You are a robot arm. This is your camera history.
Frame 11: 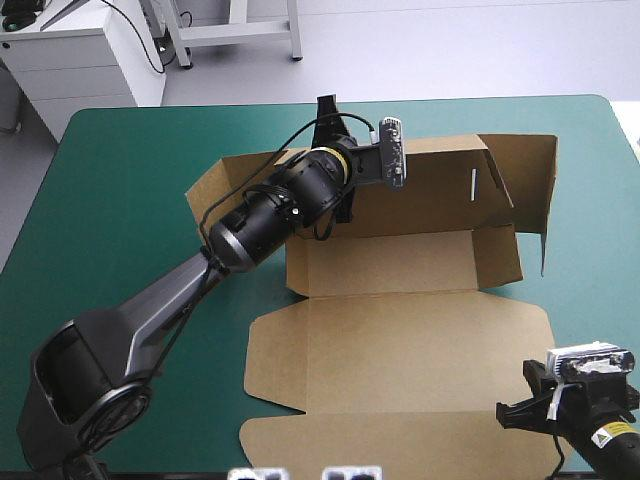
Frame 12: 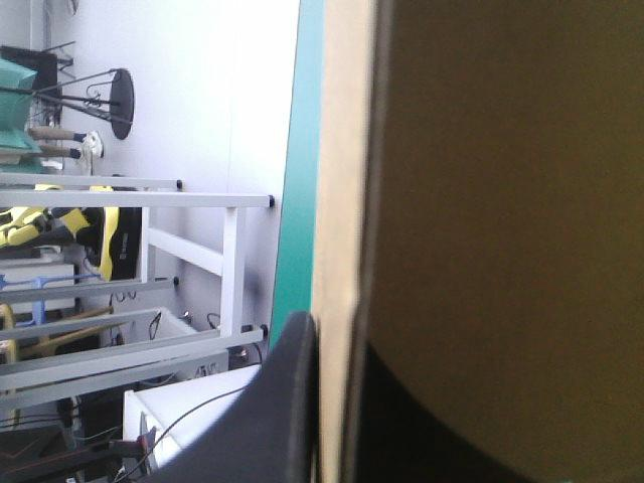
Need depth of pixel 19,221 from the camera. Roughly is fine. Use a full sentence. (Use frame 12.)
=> From where the picture was taken, pixel 19,221 is about 274 cm away.
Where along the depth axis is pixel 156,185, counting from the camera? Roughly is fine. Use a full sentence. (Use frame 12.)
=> The depth of pixel 156,185 is 256 cm.
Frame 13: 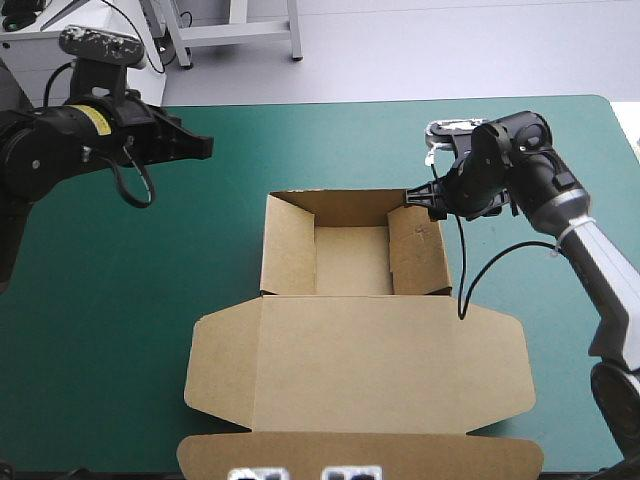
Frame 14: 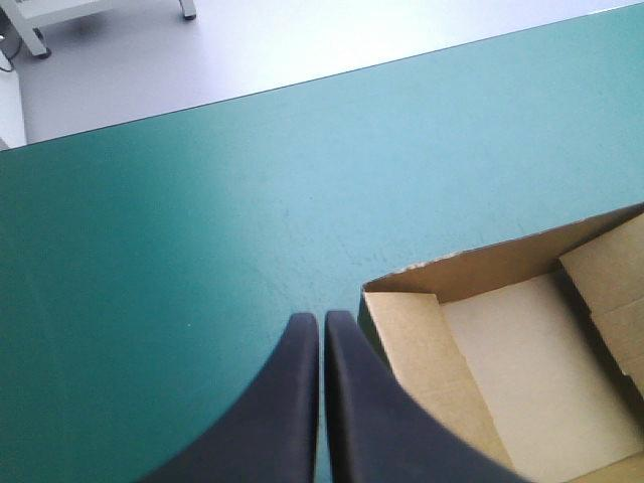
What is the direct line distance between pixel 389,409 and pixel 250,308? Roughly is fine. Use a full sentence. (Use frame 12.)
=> The direct distance between pixel 389,409 and pixel 250,308 works out to 200 cm.
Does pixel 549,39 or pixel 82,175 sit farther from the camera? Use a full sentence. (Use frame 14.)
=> Seen from the camera, of pixel 549,39 and pixel 82,175 the further one is pixel 549,39.
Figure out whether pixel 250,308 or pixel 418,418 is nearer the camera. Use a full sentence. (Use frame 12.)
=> Between pixel 418,418 and pixel 250,308, the lens is nearest to pixel 418,418.
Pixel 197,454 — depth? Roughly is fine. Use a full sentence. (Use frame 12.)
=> In camera coordinates, pixel 197,454 has a depth of 6 cm.
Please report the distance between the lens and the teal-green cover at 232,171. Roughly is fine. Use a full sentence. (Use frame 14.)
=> In camera coordinates, the teal-green cover at 232,171 has a depth of 59 cm.
